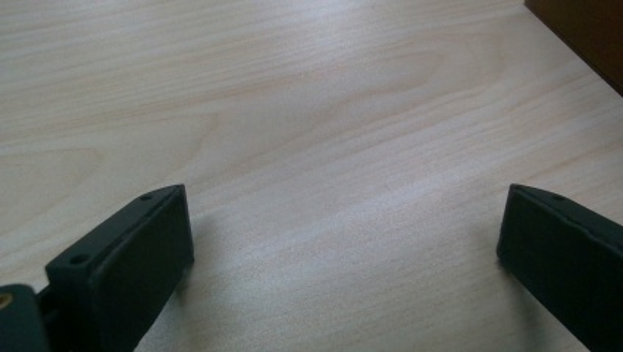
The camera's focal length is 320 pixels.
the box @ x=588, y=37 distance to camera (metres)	0.130
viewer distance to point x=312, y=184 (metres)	0.110
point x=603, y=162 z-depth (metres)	0.112
